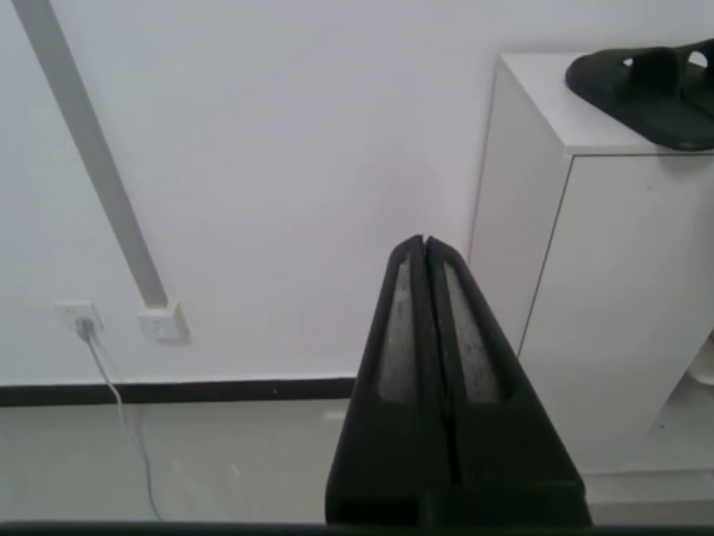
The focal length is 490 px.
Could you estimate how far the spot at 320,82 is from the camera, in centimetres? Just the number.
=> 60.3
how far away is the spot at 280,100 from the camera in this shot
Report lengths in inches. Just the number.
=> 24.2
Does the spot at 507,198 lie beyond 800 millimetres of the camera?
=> No.
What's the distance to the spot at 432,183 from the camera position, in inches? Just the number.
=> 27.0
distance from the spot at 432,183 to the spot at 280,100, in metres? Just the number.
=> 0.234
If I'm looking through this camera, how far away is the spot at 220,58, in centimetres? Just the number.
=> 58.4
